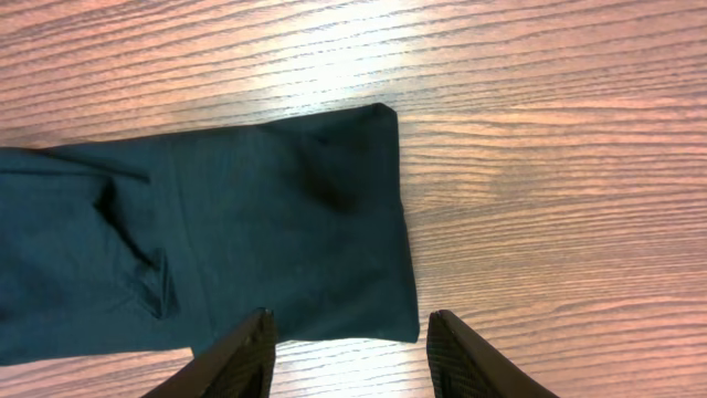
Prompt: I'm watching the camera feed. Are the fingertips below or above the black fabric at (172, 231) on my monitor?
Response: below

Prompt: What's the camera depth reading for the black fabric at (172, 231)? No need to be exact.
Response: roughly 28 cm

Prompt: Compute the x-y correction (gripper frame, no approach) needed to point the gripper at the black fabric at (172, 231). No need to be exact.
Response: 14 cm left and 7 cm down

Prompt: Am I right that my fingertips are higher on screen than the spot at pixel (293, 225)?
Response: no

